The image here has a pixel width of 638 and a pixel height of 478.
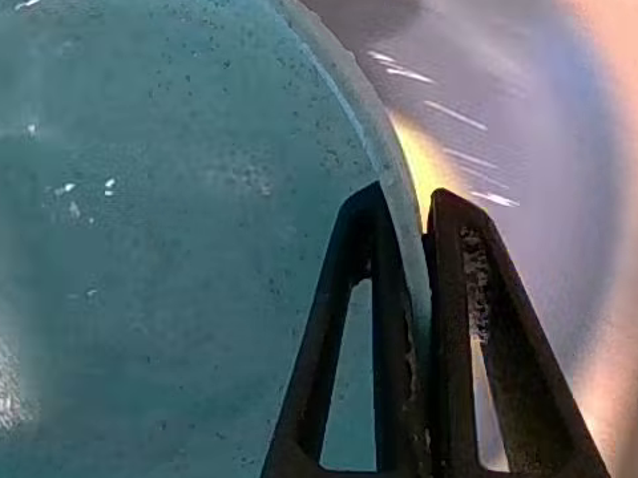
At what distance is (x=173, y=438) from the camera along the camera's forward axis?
0.174 metres

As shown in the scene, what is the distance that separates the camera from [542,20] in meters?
0.290

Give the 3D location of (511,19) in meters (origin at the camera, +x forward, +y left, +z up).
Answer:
(0.289, -0.064, 0.073)

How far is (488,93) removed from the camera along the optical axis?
0.294m

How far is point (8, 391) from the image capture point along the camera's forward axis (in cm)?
17.8

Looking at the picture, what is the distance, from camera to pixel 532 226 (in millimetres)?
304

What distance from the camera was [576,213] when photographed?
0.304m

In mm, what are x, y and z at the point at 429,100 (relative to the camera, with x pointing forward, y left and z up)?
(288, -37, 46)

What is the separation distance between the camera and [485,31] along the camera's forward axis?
28.9 cm

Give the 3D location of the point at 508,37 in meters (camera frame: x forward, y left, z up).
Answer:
(0.291, -0.063, 0.067)

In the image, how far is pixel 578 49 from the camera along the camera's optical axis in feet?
0.961

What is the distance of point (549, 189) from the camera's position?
11.93 inches
